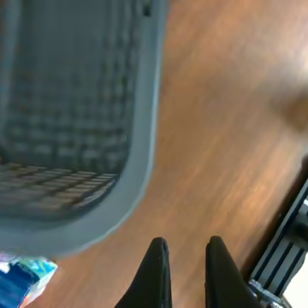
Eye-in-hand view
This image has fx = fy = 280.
(1) Range to the spot at pixel [277, 57]?
Solution: 42.9 centimeters.
(2) Range to the spot at pixel [169, 153]?
Solution: 44.9 centimeters.
(3) Range to the spot at pixel [219, 207]?
Solution: 43.4 centimeters.
(4) Range to the spot at pixel [266, 208]?
Solution: 42.3 centimeters.
